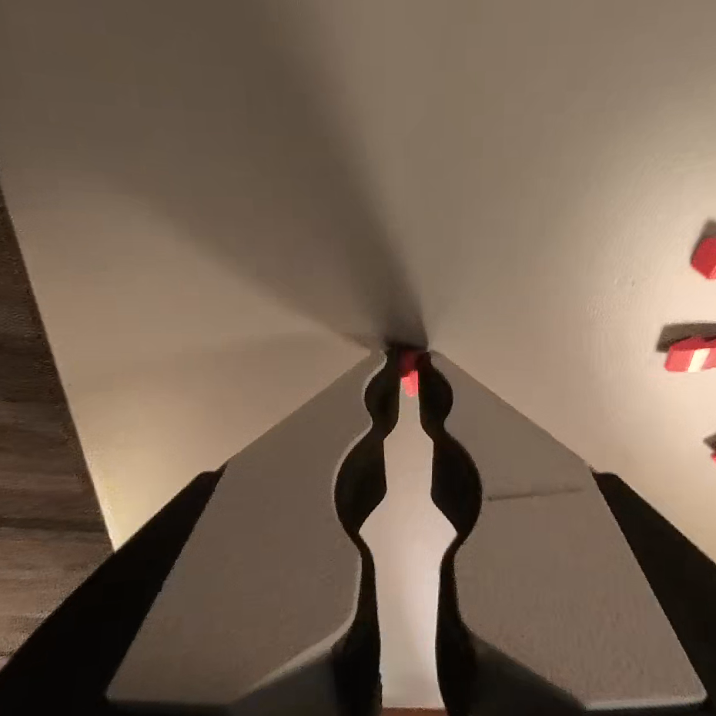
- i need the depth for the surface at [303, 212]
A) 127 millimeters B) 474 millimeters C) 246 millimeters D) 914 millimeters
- A
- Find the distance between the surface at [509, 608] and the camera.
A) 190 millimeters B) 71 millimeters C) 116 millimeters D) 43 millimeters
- B
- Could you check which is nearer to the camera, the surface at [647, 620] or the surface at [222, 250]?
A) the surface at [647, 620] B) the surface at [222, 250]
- A
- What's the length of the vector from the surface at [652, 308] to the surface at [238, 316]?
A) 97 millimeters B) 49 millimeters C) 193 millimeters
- A
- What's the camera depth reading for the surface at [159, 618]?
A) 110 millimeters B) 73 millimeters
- B
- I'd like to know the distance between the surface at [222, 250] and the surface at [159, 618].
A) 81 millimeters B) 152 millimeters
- A
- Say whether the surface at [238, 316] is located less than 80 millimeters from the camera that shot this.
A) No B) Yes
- A
